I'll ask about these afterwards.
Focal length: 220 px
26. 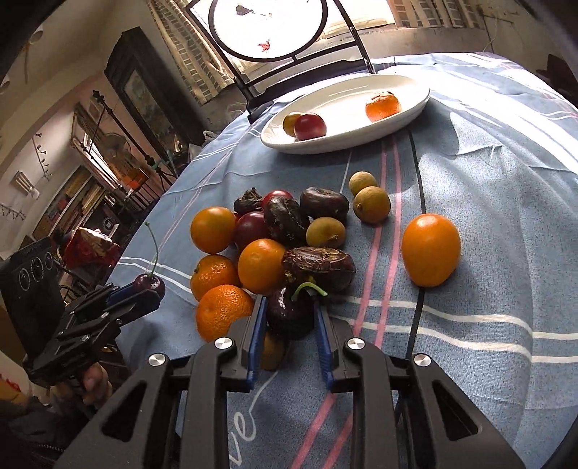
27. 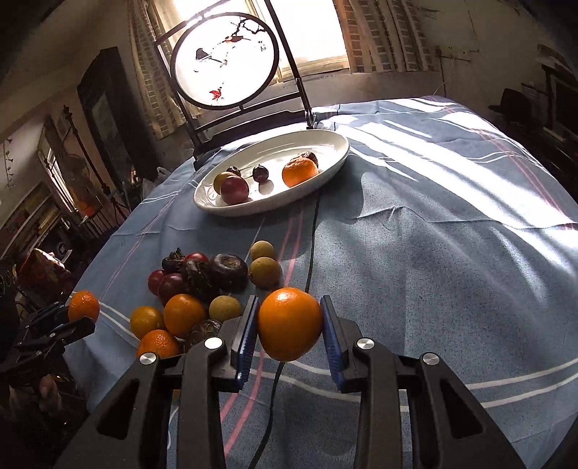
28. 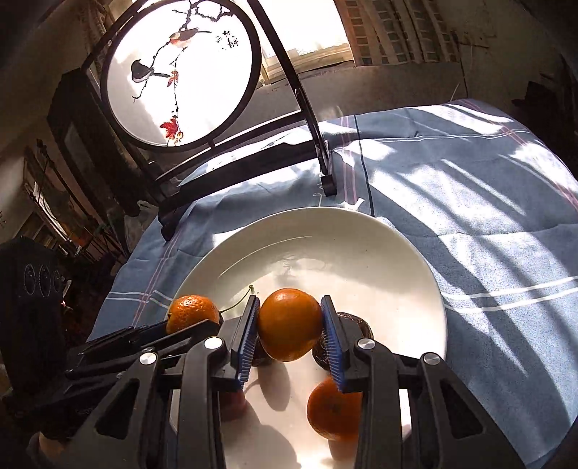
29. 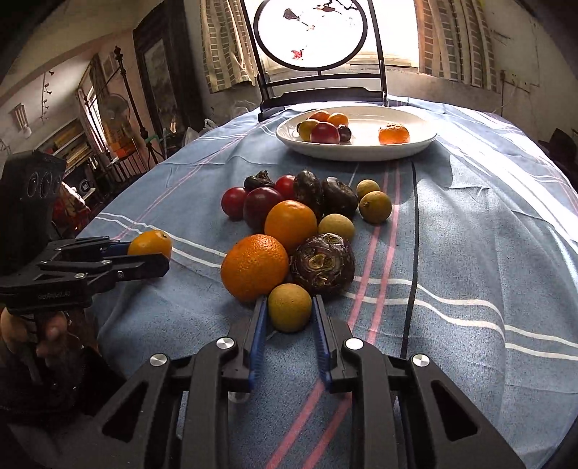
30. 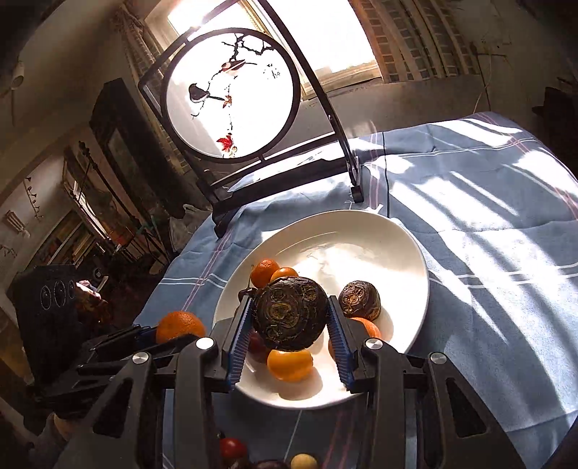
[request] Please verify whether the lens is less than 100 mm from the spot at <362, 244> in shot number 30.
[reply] no
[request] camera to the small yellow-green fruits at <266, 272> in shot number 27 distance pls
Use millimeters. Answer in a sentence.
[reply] The depth is 181 mm.
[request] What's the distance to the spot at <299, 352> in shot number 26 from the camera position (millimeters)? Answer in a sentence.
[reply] The depth is 117 mm.
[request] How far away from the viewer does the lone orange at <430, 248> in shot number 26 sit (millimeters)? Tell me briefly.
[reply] Approximately 92 mm.
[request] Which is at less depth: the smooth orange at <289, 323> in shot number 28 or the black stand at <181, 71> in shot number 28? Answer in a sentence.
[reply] Pretty sure it's the smooth orange.
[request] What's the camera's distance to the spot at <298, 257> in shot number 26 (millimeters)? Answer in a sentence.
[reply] It's roughly 121 mm from the lens.
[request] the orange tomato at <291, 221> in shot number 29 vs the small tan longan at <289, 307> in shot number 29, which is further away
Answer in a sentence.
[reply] I think the orange tomato.
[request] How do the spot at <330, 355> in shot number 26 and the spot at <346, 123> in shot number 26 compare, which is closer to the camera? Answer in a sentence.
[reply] The spot at <330, 355> in shot number 26 is nearer.
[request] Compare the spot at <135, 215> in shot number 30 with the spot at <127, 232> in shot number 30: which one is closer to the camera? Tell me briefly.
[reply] Should be the spot at <135, 215> in shot number 30.
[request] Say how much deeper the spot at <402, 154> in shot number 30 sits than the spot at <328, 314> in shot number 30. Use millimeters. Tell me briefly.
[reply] Something like 299 mm.
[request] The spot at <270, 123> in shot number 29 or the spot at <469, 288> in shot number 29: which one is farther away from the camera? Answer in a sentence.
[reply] The spot at <270, 123> in shot number 29 is the more distant one.
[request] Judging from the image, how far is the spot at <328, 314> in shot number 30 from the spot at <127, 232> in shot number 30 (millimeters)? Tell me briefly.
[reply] Looks like 2878 mm.
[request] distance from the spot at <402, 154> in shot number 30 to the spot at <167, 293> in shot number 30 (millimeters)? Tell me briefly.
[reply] Roughly 607 mm.
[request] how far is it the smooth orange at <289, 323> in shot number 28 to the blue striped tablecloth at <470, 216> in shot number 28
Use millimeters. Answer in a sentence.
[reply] I'd say 225 mm.
